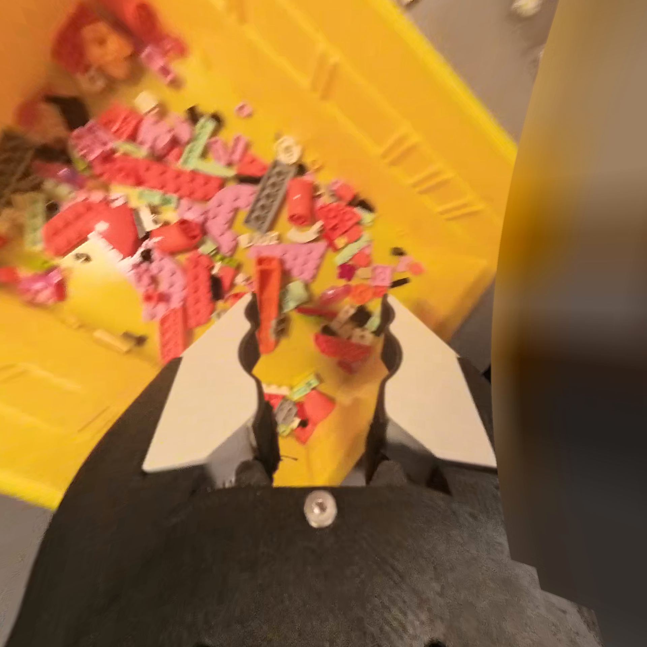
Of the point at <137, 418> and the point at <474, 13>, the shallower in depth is the point at <137, 418>.
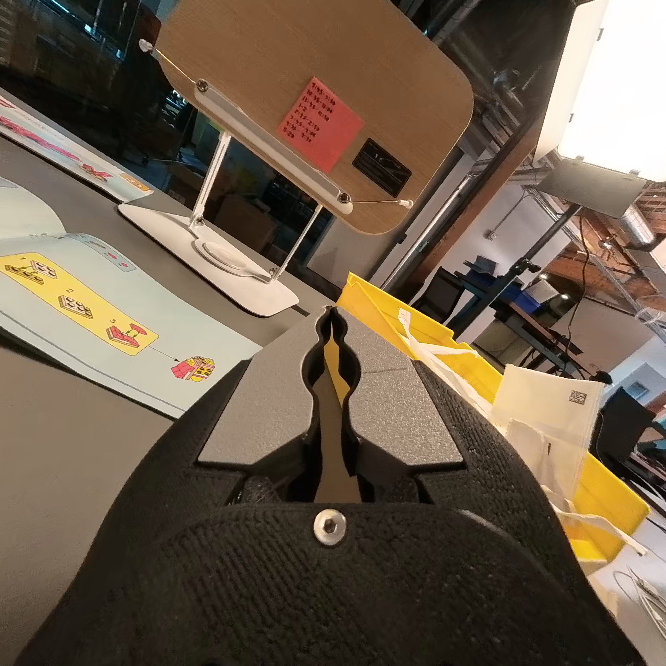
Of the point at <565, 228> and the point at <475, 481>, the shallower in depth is the point at <475, 481>.
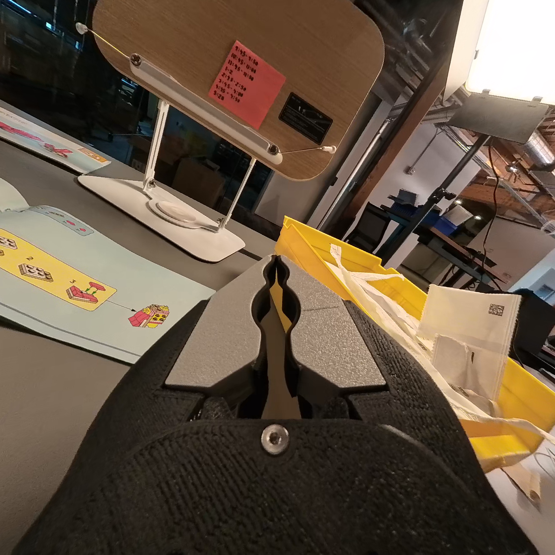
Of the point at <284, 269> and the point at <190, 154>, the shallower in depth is the point at <284, 269>.
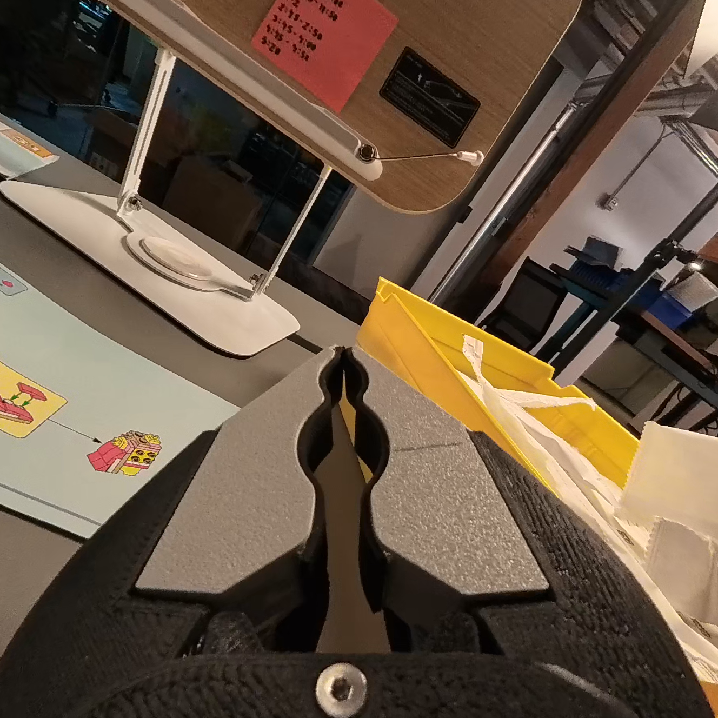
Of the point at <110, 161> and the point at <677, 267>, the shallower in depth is the point at <110, 161>.
